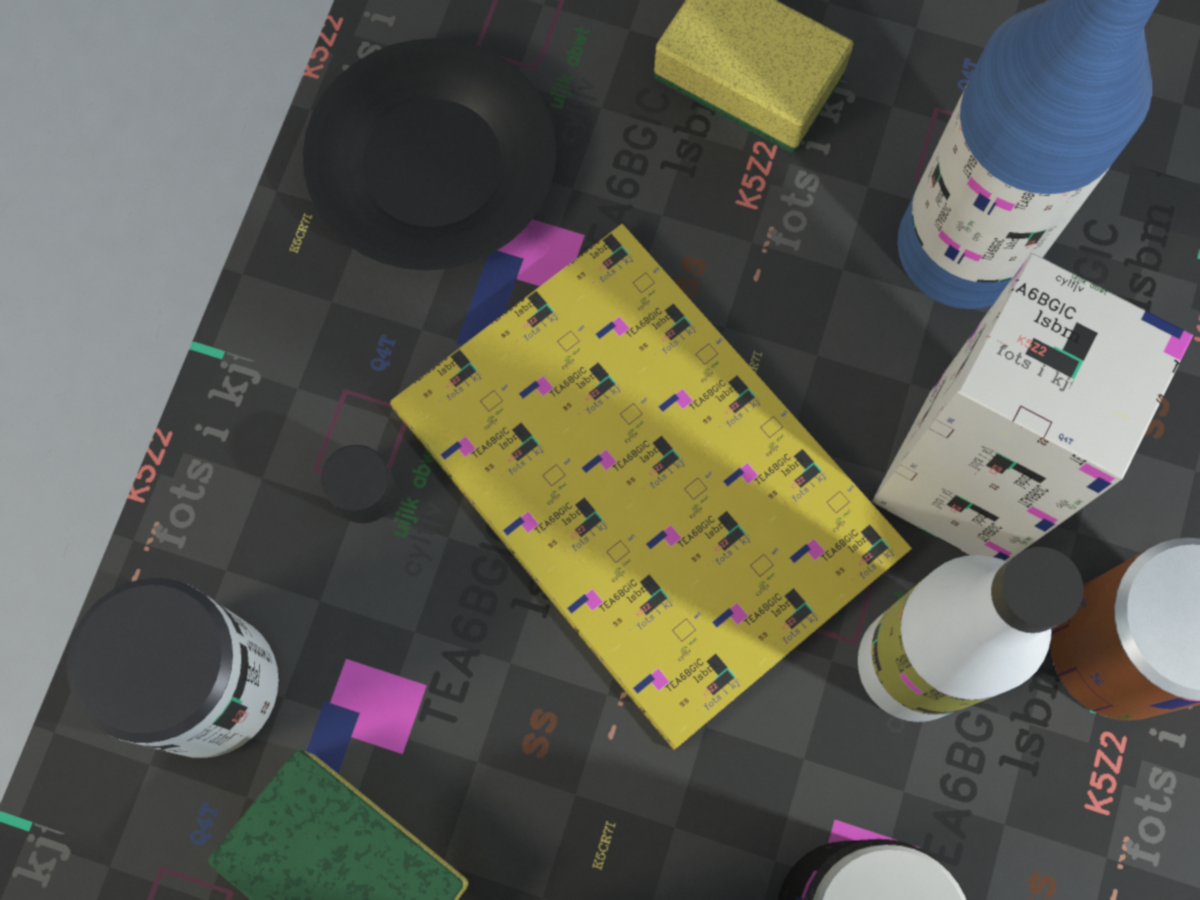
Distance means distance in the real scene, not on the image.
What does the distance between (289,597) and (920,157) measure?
1.399 feet

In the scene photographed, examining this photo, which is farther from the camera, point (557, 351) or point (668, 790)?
point (557, 351)

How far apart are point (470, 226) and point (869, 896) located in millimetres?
414

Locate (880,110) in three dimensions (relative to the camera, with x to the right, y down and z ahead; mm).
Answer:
(160, -194, 867)

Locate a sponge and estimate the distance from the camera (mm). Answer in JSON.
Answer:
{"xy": [753, 64], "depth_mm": 834}

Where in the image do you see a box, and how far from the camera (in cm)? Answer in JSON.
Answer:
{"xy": [1033, 413], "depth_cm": 61.3}

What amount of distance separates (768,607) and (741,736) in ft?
0.221

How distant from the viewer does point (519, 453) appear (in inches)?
31.65

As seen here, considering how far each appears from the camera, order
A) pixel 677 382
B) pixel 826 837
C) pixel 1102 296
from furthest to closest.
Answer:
pixel 677 382, pixel 826 837, pixel 1102 296

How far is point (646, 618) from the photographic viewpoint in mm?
781

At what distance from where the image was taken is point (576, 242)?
0.846m

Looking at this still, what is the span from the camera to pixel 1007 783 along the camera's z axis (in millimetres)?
770

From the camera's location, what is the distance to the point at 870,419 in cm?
81.9

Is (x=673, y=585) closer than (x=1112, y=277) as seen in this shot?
Yes

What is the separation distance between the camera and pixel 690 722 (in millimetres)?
768

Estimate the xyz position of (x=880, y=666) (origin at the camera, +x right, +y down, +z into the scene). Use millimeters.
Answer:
(135, 104, 729)

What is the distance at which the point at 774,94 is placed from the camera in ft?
2.722

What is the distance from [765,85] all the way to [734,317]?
12.8 cm

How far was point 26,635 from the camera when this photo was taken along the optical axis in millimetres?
1543
